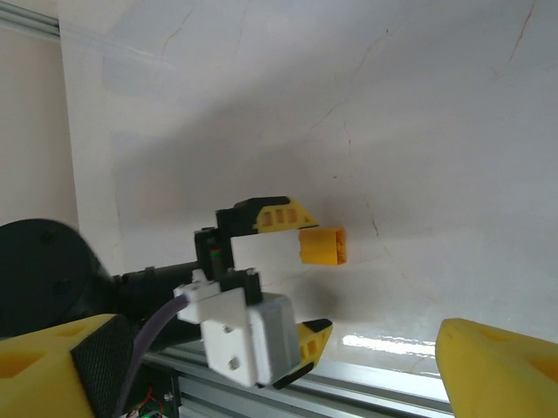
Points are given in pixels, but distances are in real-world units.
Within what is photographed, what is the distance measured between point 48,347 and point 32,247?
0.11m

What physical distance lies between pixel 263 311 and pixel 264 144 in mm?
222

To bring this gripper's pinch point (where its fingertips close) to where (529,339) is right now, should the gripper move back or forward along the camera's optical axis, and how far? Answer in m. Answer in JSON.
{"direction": "back", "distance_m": 0.018}

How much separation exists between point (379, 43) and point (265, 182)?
0.544 feet

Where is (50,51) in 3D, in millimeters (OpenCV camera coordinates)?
(-546, -378, 814)

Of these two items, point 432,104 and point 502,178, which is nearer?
point 502,178

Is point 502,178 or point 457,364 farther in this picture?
point 502,178

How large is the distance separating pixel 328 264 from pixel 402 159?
10.6cm

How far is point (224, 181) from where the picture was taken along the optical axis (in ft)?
1.33

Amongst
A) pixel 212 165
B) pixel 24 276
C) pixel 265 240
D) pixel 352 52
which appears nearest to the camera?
pixel 24 276

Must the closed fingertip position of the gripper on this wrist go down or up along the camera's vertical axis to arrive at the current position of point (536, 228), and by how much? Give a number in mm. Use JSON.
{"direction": "up", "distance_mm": 22}

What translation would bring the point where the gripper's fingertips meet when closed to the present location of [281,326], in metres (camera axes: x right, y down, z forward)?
(0.001, 0.027, 0.084)

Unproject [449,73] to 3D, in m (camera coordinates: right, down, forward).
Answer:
(0.121, -0.095, 0.239)

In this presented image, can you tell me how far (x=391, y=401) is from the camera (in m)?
0.28

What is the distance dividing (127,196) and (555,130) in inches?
21.91

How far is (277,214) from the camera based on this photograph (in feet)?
0.85

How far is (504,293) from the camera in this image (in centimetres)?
22.3

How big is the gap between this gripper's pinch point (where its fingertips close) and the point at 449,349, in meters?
0.04

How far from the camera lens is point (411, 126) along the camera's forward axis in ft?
0.85

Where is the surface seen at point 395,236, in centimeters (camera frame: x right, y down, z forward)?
(9.3, 2.2, 27.1)

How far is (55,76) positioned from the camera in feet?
2.68

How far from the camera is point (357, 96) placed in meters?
0.29

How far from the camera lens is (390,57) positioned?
0.27 metres

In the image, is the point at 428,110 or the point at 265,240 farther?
the point at 265,240

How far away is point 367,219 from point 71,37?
763 mm

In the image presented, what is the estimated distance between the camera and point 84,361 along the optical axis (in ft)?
0.24

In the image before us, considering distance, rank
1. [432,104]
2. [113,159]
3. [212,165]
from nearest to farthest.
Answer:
[432,104] < [212,165] < [113,159]
